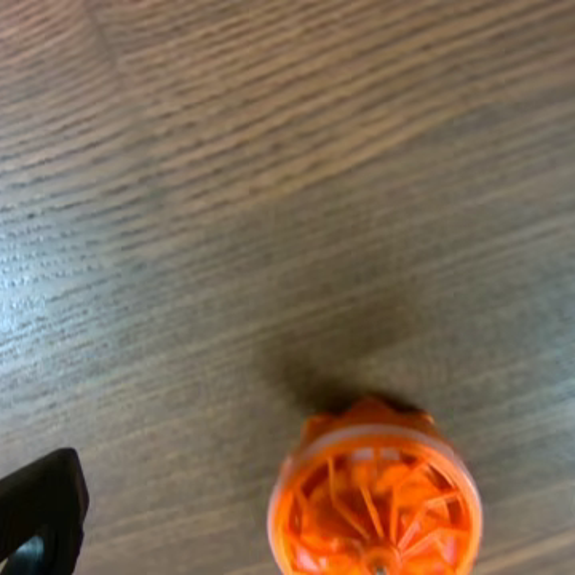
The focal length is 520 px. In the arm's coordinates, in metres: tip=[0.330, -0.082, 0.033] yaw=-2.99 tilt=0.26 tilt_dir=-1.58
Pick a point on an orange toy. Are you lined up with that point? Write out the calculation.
Orange toy: at (374, 502)
Going straight down, the gripper lands at: (339, 385)
Gap right in the picture ≈ 0.008 m
Gap up in the picture ≈ -0.018 m
Picture right, in the arm's axes = (cos(yaw), sin(yaw)) = (cos(-2.99), sin(-2.99)) = (-0.989, -0.151)
Picture up, in the arm's axes = (-sin(yaw), cos(yaw)) = (0.151, -0.989)
Move = gap right × picture right + gap up × picture up = 0.008 × (-0.989, -0.151) + (-0.018) × (0.151, -0.989) = (-0.011, 0.017) m
Target = tip + move = (0.330, -0.082) + (-0.011, 0.017) = (0.319, -0.065) m
Distance to move = √((-0.011)² + 0.017²) = 0.02025 m
Lined up (within 0.02 m)? 0.02025 ≥ 0.02, so no
